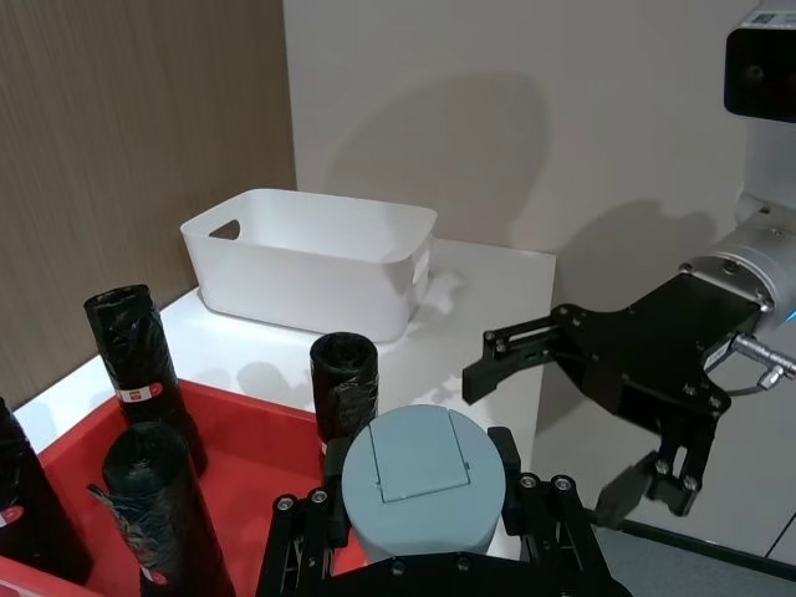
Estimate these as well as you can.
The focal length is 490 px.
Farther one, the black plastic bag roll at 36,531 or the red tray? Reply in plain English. That's the red tray.
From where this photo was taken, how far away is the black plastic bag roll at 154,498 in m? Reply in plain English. Roughly 0.222 metres from the viewpoint.
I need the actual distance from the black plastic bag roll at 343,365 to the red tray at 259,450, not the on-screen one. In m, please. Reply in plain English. I'd say 0.171 metres.
